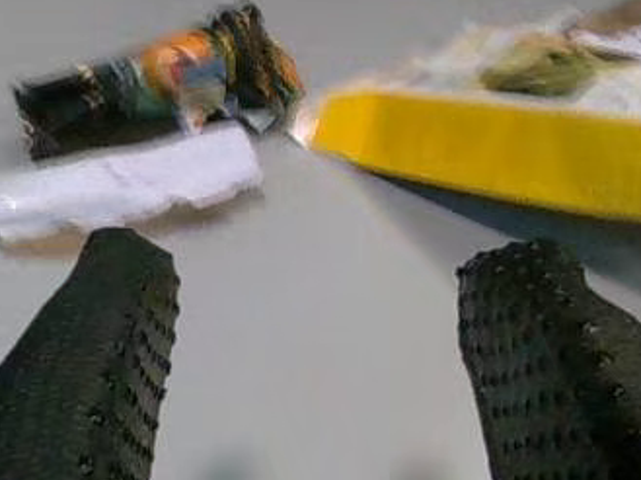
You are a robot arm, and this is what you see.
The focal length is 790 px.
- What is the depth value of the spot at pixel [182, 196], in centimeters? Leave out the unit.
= 27.3
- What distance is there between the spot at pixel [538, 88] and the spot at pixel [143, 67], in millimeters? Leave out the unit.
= 146
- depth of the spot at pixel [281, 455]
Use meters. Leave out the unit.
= 0.201
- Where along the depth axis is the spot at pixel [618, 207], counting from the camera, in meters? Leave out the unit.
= 0.250
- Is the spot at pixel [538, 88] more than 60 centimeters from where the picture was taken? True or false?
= false
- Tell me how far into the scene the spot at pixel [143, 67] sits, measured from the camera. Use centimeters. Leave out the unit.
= 29.8
